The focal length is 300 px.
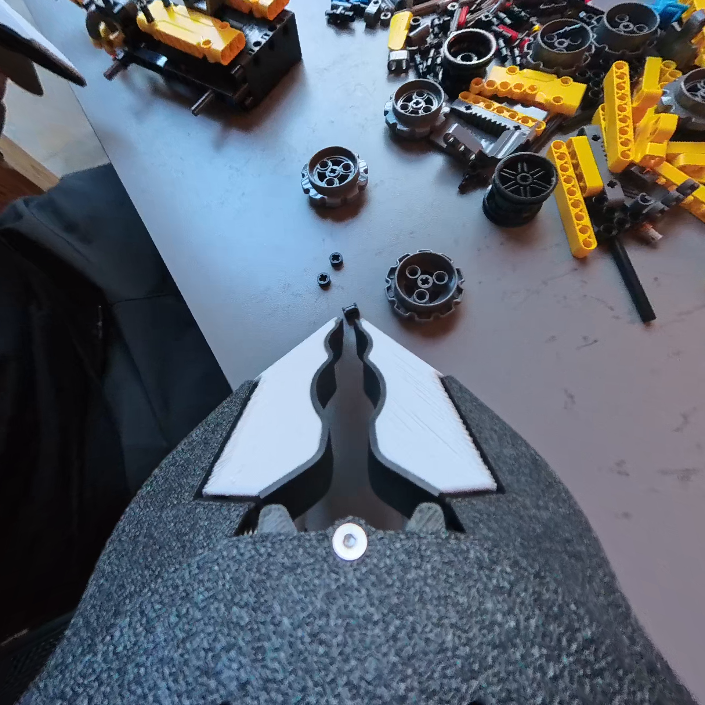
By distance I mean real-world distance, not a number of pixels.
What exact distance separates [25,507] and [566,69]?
1.481 ft

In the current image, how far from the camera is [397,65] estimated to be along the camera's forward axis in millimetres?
202

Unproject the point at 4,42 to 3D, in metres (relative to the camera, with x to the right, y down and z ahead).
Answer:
(-0.212, -0.189, 0.180)

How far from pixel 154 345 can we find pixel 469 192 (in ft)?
0.906

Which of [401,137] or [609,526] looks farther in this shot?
[401,137]

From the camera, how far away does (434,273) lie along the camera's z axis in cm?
15.5

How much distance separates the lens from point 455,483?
66mm

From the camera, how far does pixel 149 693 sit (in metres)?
0.037

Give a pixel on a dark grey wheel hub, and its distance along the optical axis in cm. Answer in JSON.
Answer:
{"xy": [424, 284], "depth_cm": 15.3}

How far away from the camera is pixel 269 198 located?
187 millimetres

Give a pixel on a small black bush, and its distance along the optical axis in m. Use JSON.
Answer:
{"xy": [350, 310], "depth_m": 0.155}

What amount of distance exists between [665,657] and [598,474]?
2.50 inches

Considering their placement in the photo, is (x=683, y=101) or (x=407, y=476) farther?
(x=683, y=101)

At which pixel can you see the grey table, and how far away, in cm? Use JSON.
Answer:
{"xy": [228, 213], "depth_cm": 18.6}

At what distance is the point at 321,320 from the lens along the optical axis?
16.1 centimetres

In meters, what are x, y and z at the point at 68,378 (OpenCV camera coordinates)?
(-0.226, 0.021, 0.235)

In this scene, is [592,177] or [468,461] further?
[592,177]

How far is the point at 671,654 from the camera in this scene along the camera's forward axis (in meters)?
0.109

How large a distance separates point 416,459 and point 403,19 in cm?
29.6

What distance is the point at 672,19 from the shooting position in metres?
0.179
